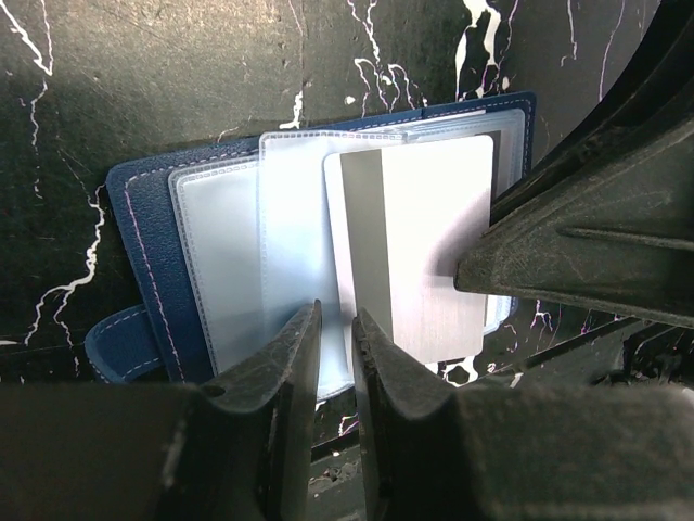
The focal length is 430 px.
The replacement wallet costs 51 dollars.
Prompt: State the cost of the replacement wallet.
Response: The replacement wallet costs 51 dollars.

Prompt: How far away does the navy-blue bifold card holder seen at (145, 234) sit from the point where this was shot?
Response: I'd estimate 11.5 cm.

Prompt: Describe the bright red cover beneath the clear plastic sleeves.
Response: The cover beneath the clear sleeves is navy blue, not red, and has light stitching along its edge.

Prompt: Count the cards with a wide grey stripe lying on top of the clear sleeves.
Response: Just one

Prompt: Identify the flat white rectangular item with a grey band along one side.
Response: It is a plastic card with a grey stripe.

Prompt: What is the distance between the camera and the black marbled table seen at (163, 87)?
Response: 10.8 cm from the camera.

